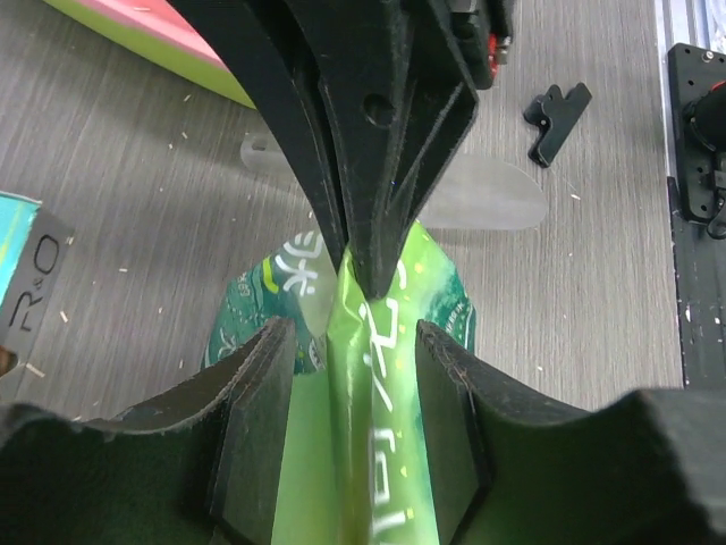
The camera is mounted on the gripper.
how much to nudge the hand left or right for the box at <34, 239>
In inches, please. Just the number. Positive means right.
-7.7
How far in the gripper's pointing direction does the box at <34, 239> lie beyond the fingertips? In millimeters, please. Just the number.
108
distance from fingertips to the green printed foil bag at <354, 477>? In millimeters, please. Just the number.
47
